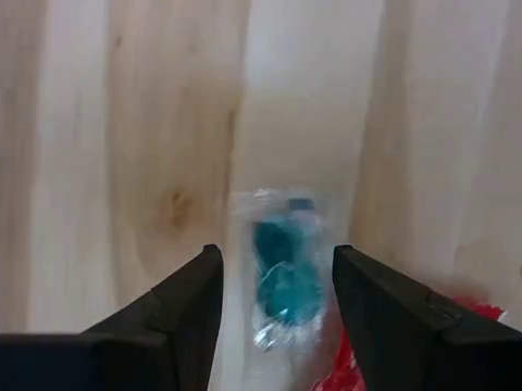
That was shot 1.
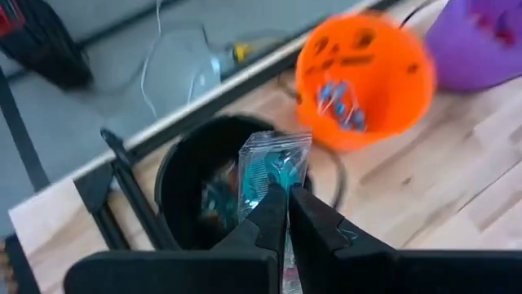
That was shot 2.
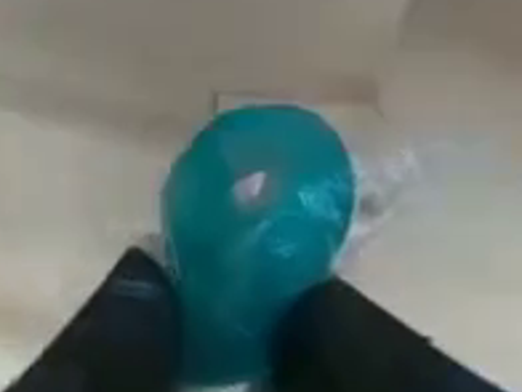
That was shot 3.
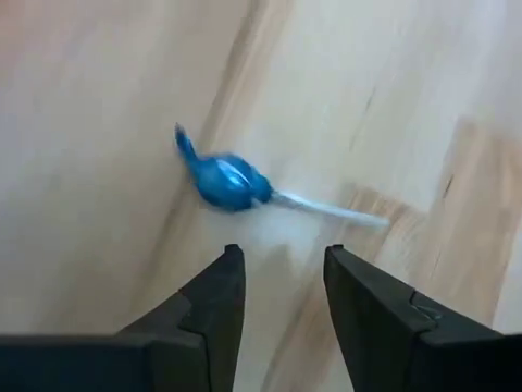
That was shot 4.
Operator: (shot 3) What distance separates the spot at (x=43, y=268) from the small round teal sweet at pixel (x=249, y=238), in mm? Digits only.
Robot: 64
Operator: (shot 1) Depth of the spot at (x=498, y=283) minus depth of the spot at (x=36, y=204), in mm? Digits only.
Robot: 36
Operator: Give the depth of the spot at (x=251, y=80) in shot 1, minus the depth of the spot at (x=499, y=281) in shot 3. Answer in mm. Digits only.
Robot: -29
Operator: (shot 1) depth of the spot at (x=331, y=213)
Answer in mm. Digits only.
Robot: 130
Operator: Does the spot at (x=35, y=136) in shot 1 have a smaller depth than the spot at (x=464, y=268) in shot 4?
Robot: yes
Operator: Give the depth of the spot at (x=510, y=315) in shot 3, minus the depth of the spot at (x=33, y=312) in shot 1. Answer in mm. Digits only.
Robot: 27
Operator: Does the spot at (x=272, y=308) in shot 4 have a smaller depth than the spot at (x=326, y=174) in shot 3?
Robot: no
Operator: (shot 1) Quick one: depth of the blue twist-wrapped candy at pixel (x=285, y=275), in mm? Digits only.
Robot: 132
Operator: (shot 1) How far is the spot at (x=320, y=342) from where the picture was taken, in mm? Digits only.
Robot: 141
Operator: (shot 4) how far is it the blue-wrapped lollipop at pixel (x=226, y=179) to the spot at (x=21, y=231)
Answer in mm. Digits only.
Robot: 73
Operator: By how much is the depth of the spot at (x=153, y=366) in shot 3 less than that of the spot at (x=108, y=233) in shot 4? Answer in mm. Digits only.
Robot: 53
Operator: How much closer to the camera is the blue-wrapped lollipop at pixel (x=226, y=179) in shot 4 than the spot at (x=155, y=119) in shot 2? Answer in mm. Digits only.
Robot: 1217
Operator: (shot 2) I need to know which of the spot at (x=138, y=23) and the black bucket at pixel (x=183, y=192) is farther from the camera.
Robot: spot at (x=138, y=23)
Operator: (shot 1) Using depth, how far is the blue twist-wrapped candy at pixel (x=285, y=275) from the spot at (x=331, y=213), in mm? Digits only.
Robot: 29
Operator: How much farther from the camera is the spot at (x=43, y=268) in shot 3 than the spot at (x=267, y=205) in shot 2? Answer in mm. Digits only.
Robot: 61
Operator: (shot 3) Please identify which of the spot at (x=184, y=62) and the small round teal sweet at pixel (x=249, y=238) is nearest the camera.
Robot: small round teal sweet at pixel (x=249, y=238)
